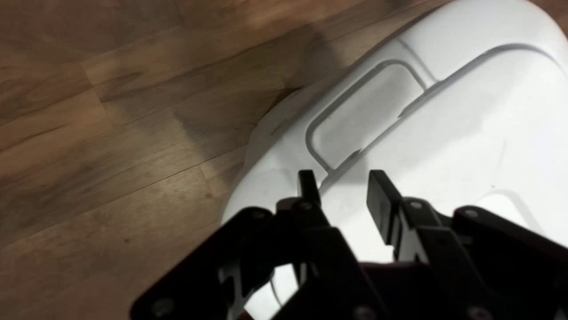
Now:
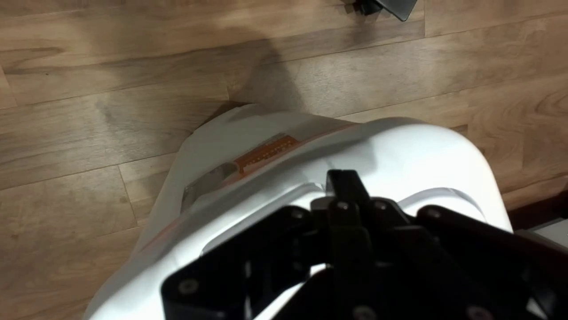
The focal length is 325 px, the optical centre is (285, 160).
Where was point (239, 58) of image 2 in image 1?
[287, 48]
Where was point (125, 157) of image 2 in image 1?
[204, 156]
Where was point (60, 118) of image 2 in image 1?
[147, 132]
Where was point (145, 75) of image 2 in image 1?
[209, 81]
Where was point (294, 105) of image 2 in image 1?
hidden
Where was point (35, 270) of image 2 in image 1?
[147, 268]
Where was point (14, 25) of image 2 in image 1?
[102, 61]
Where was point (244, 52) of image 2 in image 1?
[290, 41]
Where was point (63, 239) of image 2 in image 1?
[165, 238]
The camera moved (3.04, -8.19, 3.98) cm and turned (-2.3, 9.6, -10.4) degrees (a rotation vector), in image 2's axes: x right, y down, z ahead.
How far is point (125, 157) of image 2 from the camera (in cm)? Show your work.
In image 1: (204, 156)
Lens distortion: small
With the camera's turn undone = (204, 156) rotated by (2.3, -9.6, 10.4) degrees = (147, 122)
Shift in y = 122 - 157 = -35 px
Pixels from centre = 122 - 160 = -38 px
Depth = (focal length × move down - pixels from centre × move ahead) / shift = (325 × (-8.19) - (-38) × 3.98) / (-35) = (-2661.75 - (-151.24)) / (-35) = -2510.51 / (-35) = 71.7 cm
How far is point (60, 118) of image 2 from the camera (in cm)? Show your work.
In image 1: (147, 132)
Lens distortion: small
With the camera's turn undone = (147, 132) rotated by (2.3, -9.6, 10.4) degrees = (86, 84)
Shift in y = 84 - 118 = -34 px
Pixels from centre = 84 - 160 = -76 px
Depth = (focal length × move down - pixels from centre × move ahead) / shift = (325 × (-8.19) - (-76) × 3.98) / (-34) = (-2661.75 - (-302.48)) / (-34) = -2359.27 / (-34) = 69.4 cm
